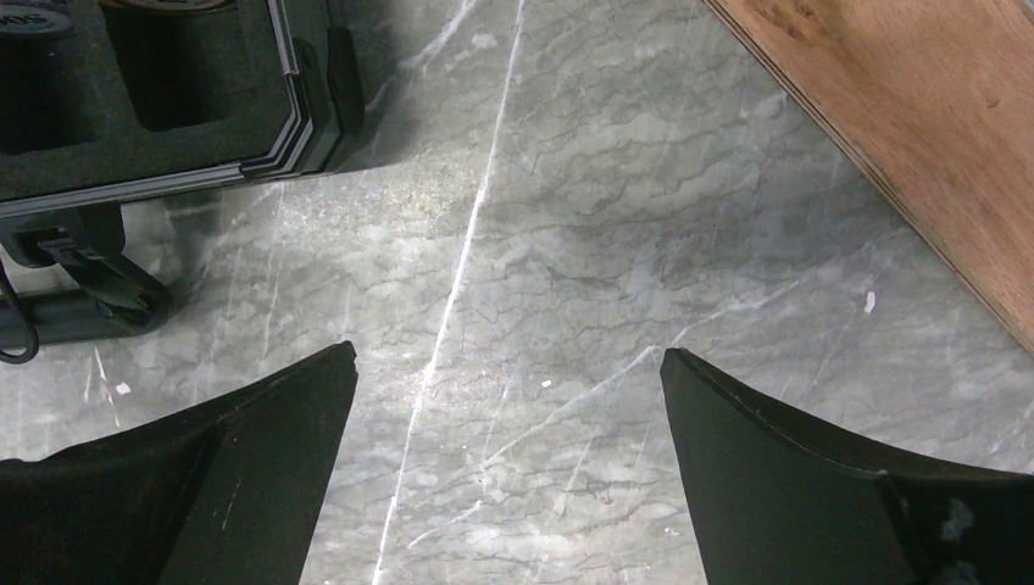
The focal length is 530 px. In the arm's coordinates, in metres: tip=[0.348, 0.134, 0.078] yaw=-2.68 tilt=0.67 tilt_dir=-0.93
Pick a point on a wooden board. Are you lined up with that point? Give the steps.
Wooden board: at (906, 72)
Where the gripper would land, going straight down: (537, 300)
Offset right in the image ≈ 0.122 m
Offset up in the image ≈ 0.082 m
Image right, in the arm's axes = (cos(yaw), sin(yaw)) = (cos(-2.68), sin(-2.68)) = (-0.895, -0.445)
Image up, in the arm's axes = (-sin(yaw), cos(yaw)) = (0.445, -0.895)
Move = offset right × image right + offset up × image up = 0.122 × (-0.895, -0.445) + 0.082 × (0.445, -0.895) = (-0.073, -0.128) m
New position = tip + move = (0.348, 0.134) + (-0.073, -0.128) = (0.275, 0.006) m
Distance to move = √((-0.073)² + (-0.128)²) = 0.147 m
Lined up (within 0.02 m)? 0.147 ≥ 0.02, so no
